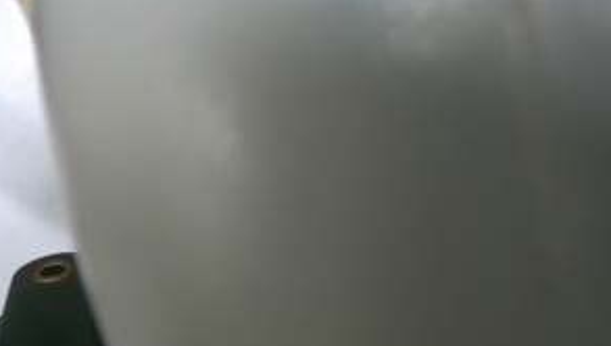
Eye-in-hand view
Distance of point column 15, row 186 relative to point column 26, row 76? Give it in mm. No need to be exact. 118 mm
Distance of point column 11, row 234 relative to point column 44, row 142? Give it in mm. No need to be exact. 80 mm
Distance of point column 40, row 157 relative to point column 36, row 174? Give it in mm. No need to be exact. 15 mm
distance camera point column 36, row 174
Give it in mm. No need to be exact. 319 mm
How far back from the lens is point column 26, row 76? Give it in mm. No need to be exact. 371 mm
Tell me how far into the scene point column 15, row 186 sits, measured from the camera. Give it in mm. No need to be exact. 311 mm
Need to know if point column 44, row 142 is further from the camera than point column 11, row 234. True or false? true
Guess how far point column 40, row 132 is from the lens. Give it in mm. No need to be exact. 340 mm
